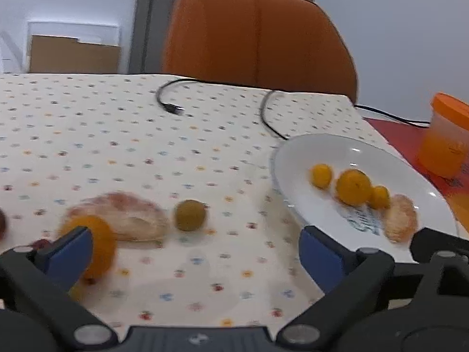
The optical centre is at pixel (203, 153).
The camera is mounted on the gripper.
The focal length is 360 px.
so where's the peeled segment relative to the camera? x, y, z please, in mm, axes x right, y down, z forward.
(-51, 53, 261)
